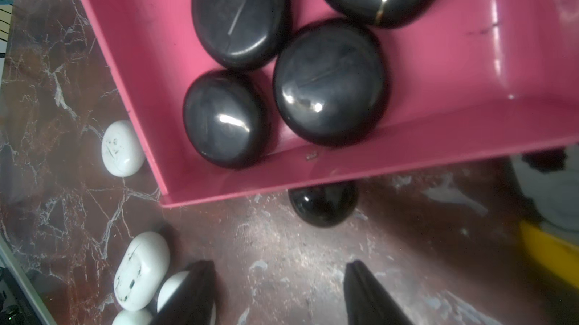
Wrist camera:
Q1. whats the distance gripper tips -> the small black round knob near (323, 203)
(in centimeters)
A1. 3.0

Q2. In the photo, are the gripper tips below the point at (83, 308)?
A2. no

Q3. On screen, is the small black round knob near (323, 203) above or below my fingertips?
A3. above

